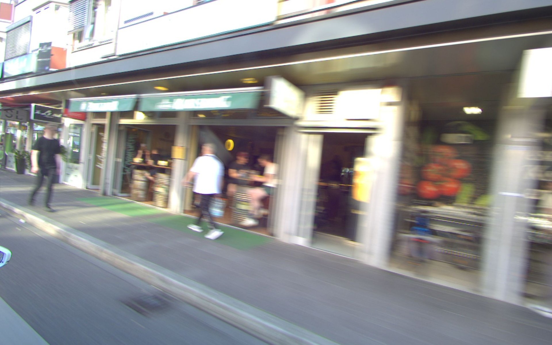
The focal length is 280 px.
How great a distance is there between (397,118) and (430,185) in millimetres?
3191

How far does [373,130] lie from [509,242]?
2.37m

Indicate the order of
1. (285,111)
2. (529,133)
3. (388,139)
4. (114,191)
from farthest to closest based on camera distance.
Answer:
(114,191) → (285,111) → (388,139) → (529,133)

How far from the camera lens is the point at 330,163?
47.7 ft

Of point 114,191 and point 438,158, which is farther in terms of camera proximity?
point 114,191

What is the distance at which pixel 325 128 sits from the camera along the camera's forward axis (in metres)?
5.12

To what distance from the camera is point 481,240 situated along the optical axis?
4.81m

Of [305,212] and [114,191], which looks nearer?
[305,212]

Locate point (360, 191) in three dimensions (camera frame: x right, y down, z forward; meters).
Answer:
(1.78, 0.22, 6.04)

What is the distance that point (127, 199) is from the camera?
8612 mm

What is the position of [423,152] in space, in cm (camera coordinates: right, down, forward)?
(361, -66, 702)

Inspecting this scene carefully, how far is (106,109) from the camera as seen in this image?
687 cm

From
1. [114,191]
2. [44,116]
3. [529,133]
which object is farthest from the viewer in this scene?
[44,116]

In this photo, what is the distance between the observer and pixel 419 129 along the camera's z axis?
6.89 meters

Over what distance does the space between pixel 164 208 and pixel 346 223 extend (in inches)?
212

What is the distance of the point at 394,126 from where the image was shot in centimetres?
457

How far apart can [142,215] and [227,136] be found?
9.57m

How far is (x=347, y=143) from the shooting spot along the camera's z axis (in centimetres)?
1317

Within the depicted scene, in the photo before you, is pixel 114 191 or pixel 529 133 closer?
pixel 529 133

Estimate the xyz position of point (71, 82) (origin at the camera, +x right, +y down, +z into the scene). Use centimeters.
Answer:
(-610, -280, 840)

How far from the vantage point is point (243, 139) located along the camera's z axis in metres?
16.9

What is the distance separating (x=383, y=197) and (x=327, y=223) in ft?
11.0

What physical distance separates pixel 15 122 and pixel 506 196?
16559 millimetres
